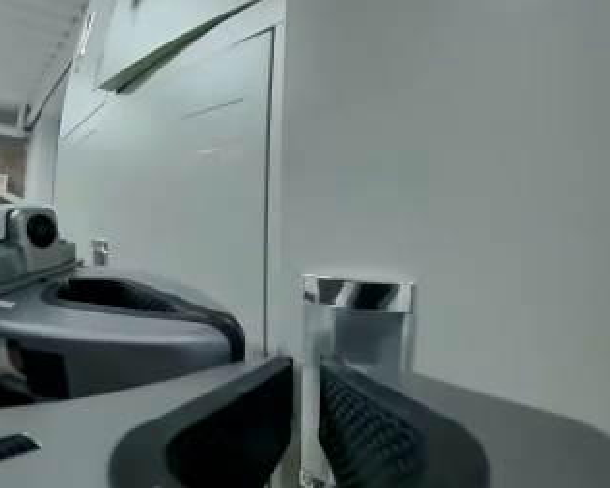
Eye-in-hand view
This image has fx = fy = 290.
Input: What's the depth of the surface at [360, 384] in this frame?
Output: 8.7 cm
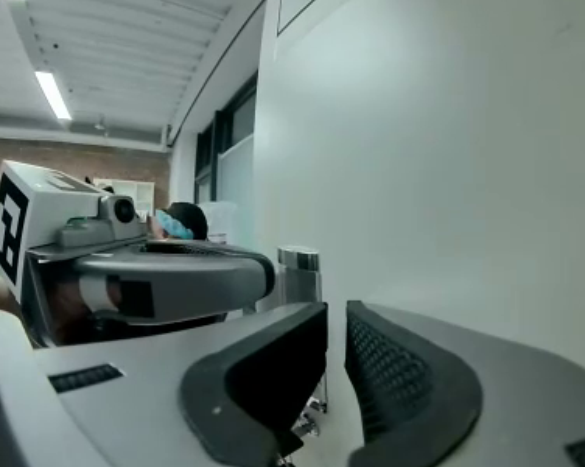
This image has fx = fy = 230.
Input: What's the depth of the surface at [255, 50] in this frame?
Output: 156.7 cm
